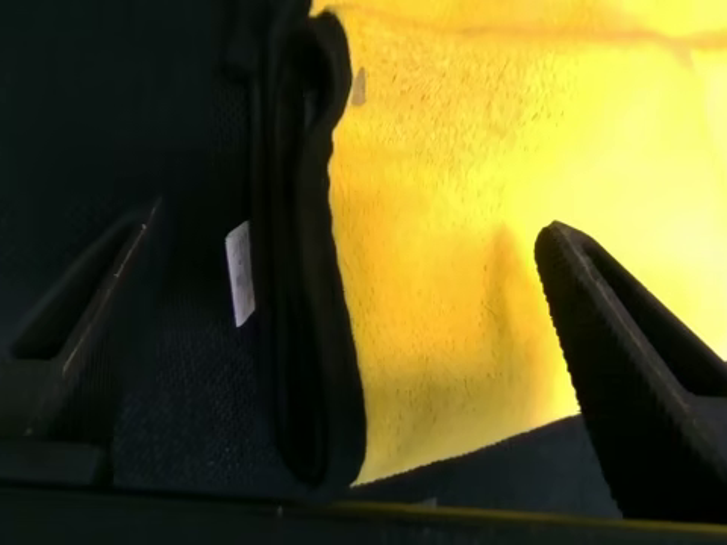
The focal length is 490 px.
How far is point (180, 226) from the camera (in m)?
0.124
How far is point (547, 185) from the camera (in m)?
0.144
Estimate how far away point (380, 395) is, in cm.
12.0
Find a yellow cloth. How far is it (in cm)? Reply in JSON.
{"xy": [591, 114], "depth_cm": 14.6}
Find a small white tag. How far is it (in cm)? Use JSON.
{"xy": [238, 239], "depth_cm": 12.9}
